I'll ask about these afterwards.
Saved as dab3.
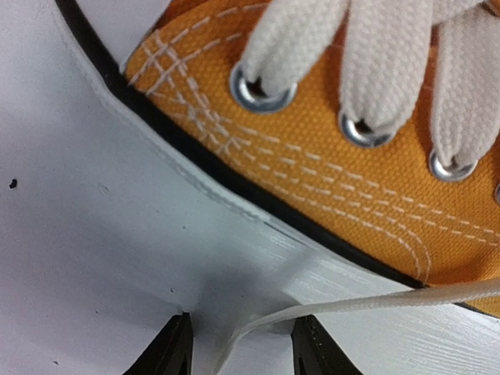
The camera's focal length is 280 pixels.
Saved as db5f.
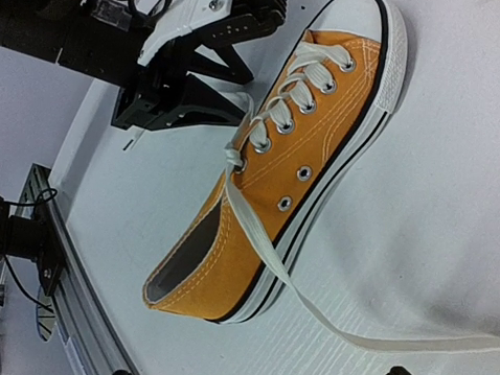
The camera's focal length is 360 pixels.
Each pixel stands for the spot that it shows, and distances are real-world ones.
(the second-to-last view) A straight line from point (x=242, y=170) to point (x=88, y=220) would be 65 millimeters long.
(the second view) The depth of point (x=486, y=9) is 185 millimeters.
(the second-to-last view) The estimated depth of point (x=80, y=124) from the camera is 77 millimeters.
